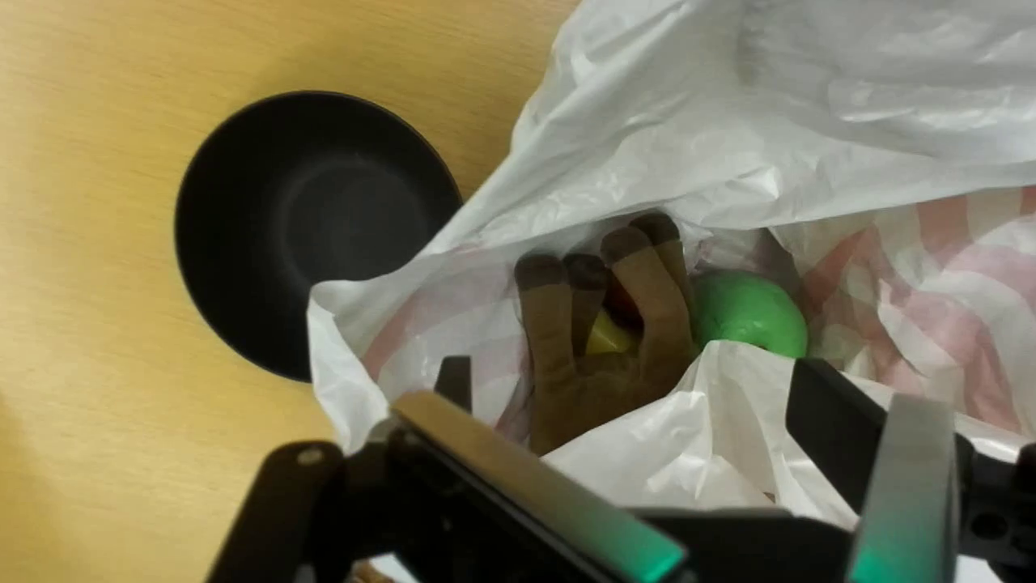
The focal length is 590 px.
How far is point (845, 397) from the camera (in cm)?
13.9
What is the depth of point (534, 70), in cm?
38.5
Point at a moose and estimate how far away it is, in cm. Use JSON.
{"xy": [603, 384], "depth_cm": 34.0}
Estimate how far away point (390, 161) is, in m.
0.390
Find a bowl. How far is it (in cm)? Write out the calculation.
Position in the image: (231, 211)
Edges: (205, 320), (388, 110)
Apparent span = √((388 − 205)² + (320 − 110)²) = 279 px
True span ≈ 16.6 cm
Depth = focal length × true span ÷ apparent span = 590 × 16.6 ÷ 279 = 35.1 cm
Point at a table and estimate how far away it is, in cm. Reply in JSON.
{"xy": [82, 121], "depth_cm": 39.8}
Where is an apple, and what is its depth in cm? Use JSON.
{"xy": [749, 312], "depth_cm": 34.4}
